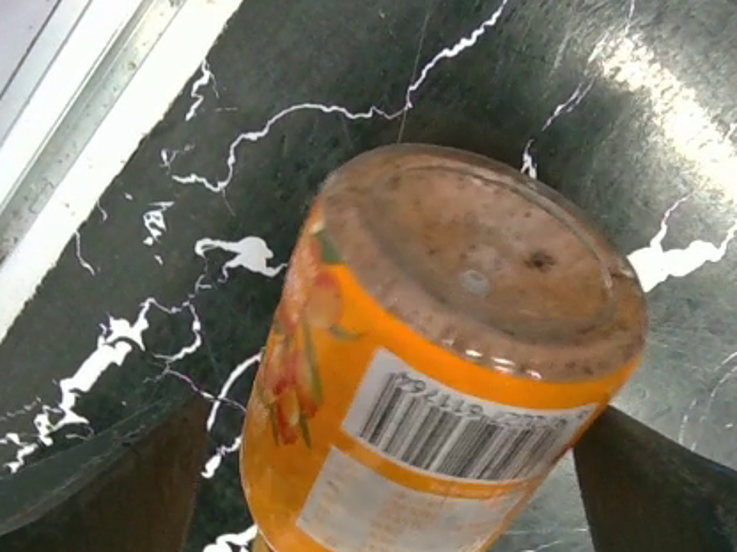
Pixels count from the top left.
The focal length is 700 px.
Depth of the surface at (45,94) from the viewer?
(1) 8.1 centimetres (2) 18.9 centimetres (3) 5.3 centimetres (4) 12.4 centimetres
2
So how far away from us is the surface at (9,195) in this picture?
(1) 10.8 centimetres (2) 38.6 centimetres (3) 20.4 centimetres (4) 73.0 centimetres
3
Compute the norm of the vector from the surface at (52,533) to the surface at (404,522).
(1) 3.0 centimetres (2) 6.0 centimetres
2
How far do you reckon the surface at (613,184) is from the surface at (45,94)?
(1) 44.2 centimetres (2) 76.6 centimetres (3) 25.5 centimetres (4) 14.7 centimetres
4
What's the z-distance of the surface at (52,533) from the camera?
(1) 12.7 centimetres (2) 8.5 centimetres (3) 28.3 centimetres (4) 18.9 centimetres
2
